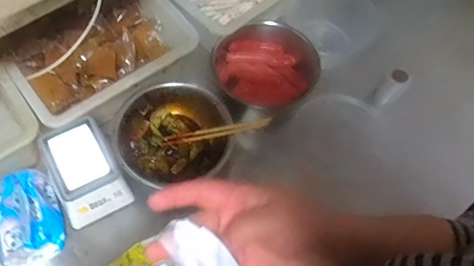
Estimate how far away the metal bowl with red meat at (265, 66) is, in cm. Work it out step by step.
Edges: (211, 66), (320, 66)
Actual span ≈ 18.6 cm
Apparent span = 320 - 211 = 109 px
Focal length ≈ 420 px
Distance = focal length · actual span / apparent span = 420 · 18.6 / 109 = 71.7 cm
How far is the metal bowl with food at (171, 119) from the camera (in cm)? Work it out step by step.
Edges: (114, 136), (231, 137)
Actual span ≈ 18.9 cm
Apparent span = √((231 - 114)² + (137 - 136)²) = 117 px
Distance = focal length · actual span / apparent span = 420 · 18.9 / 117 = 67.8 cm
